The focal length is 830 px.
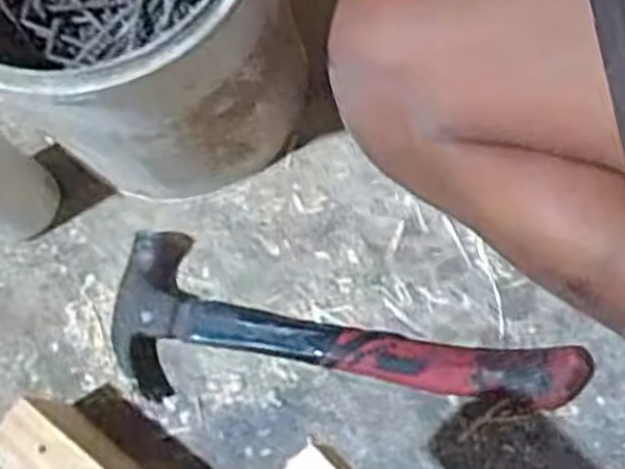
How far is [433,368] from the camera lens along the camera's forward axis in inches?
19.27

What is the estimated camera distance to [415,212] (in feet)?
1.762

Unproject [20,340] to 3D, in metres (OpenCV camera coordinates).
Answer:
(-0.185, 0.067, 0.554)

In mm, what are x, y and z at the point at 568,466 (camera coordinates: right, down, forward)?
(152, 137, 481)

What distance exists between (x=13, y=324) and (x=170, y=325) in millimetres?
111

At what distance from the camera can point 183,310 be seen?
20.57 inches

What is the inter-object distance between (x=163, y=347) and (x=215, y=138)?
0.466ft

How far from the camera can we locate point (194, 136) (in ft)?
1.564

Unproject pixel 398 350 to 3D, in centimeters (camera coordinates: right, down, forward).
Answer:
(5.2, 7.0, 49.9)

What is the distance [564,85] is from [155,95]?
208mm

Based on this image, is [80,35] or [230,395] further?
[230,395]

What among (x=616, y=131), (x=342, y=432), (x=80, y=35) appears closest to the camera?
(x=616, y=131)

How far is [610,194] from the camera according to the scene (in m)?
0.426

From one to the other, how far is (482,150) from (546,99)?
4.3 cm

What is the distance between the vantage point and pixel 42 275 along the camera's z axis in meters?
0.563

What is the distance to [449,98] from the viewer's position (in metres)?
0.435

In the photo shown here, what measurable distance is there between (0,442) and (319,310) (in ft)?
0.632

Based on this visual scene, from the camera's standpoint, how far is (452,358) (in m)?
0.490

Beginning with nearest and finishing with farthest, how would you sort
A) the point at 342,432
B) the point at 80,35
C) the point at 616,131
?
the point at 616,131
the point at 80,35
the point at 342,432

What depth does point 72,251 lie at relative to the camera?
0.564 meters

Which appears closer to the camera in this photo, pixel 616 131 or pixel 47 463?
pixel 616 131

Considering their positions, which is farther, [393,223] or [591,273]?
[393,223]

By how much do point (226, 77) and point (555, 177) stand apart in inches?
7.21
